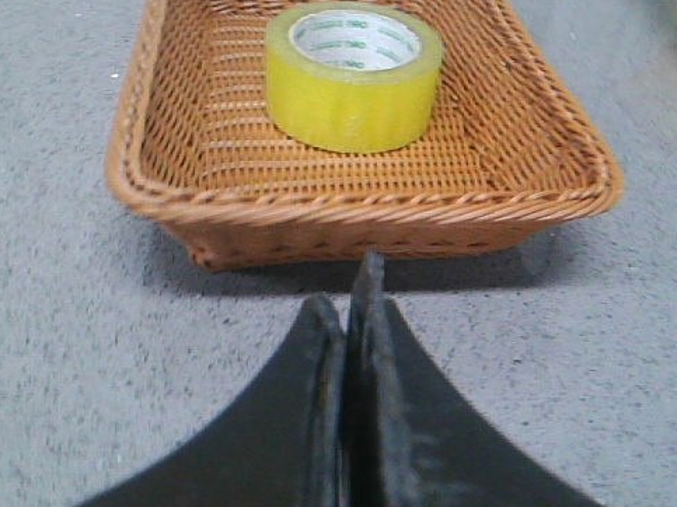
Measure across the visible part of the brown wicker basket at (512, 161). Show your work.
Actual size ≈ 24.3 cm
Opposite edges: (119, 101), (567, 89)
Apparent size = sqrt((567 - 119)^2 + (101 - 89)^2) = 448 px
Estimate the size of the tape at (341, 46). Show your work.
Actual size ≈ 10.2 cm
Opposite edges: (267, 77), (438, 77)
Apparent size = 438 - 267 = 171 px
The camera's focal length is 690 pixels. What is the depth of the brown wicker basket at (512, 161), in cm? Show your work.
Distance from the camera = focal length * actual size / apparent size = 690 * 24.3 / 448 = 37.4 cm
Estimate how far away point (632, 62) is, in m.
0.573
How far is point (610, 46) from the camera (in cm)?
59.1
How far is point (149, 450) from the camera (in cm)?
27.2
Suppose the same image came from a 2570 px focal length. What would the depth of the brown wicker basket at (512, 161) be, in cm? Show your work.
Distance from the camera = focal length * actual size / apparent size = 2570 * 24.3 / 448 = 139.4 cm
